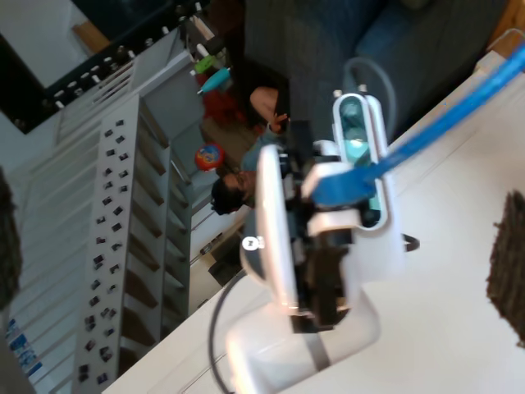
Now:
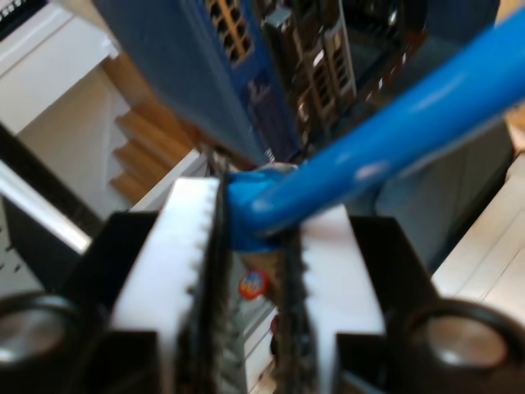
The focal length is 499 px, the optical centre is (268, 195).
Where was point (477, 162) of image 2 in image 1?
[455, 39]
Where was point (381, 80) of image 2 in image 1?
out of view
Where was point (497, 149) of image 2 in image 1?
[475, 33]
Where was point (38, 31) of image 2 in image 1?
out of view
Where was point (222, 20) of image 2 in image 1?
out of view
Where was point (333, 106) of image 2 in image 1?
out of view
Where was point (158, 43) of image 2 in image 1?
out of view
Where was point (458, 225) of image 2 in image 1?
[421, 103]
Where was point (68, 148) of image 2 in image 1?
out of view
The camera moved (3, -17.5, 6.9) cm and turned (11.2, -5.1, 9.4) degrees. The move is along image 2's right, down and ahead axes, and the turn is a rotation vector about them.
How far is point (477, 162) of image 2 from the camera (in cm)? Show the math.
In image 1: (455, 39)
Lens distortion: small
Corrected for the turn = (455, 39) rotated by (-11.2, 5.1, -9.4) degrees = (477, 106)
Shift in y = 106 − 162 = -56 px
Pixels from centre = 106 − 195 = -89 px
Depth = (focal length × move down − pixels from centre × move ahead) / shift = (499 × (-17.5) − (-89) × 6.9) / (-56) = (-8732.5 − (-614.1)) / (-56) = -8118.4 / (-56) = 145.0 cm
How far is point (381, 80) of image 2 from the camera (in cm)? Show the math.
In image 1: out of view, so can't triangulate
Depth ≈ 58.1 cm
